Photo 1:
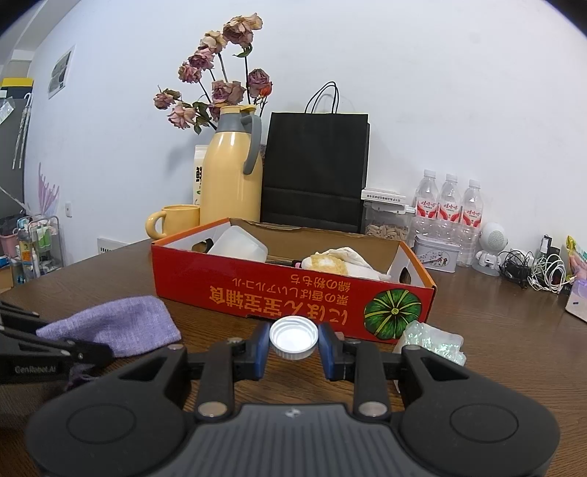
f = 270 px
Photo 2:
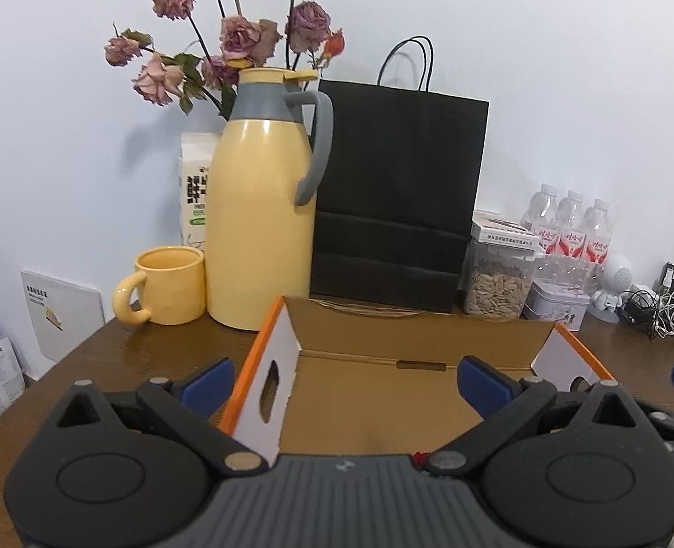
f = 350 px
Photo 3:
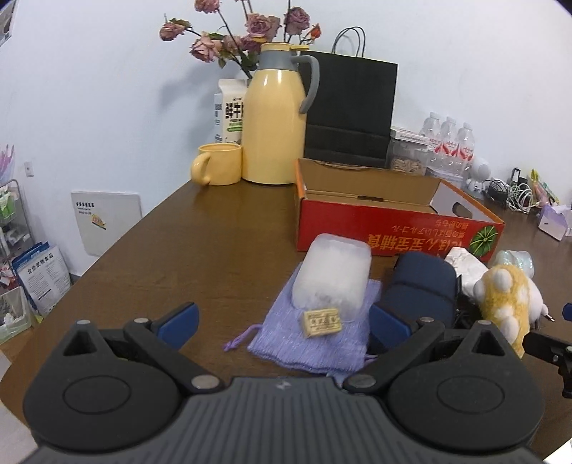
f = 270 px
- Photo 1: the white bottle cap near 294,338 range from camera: 0.136 m.
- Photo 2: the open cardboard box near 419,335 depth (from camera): 0.372 m.
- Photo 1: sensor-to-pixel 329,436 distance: 0.047 m.
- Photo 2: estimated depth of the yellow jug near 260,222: 0.378 m.
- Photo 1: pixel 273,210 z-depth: 0.678 m.
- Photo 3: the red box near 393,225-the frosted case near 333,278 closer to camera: The frosted case.
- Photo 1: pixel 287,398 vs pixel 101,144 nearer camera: Pixel 287,398.
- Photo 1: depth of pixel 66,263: 1.350 m.
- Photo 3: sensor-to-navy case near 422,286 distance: 0.219 m.
